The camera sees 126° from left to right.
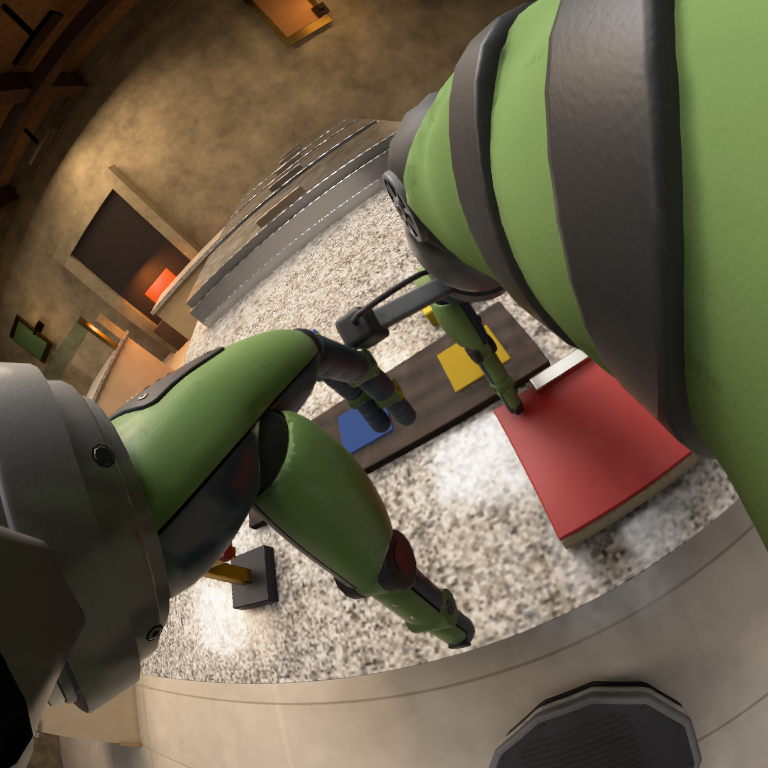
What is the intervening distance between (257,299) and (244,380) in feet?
3.72

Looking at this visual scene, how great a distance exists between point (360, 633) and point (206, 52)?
526.7 centimetres

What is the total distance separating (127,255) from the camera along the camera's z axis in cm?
381.7

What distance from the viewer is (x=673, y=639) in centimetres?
61.4

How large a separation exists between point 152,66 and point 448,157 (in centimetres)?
535.1

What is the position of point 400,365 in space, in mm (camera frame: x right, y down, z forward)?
(25, -28, 527)

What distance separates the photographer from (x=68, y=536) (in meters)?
0.03

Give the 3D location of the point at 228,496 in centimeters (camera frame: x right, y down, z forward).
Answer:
(-3.0, 2.2, 6.0)

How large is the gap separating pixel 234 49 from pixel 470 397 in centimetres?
497.2

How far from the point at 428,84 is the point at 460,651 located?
17.308 ft

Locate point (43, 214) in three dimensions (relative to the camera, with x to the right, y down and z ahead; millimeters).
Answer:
(-5117, -2547, 2986)

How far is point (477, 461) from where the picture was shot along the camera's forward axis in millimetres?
392

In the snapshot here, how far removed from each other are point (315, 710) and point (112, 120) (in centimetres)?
607.7

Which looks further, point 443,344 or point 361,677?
point 361,677

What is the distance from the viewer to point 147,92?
8.383 ft

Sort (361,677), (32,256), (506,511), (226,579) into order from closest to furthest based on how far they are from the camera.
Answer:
(506,511) → (226,579) → (361,677) → (32,256)

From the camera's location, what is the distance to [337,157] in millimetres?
1149

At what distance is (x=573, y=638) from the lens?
32.23 inches

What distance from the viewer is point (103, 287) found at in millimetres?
3940

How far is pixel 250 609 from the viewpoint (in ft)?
1.45

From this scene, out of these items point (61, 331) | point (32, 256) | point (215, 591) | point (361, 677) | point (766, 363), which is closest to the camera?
point (766, 363)

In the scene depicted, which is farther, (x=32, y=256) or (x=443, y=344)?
(x=32, y=256)

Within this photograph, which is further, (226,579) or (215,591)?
(215,591)
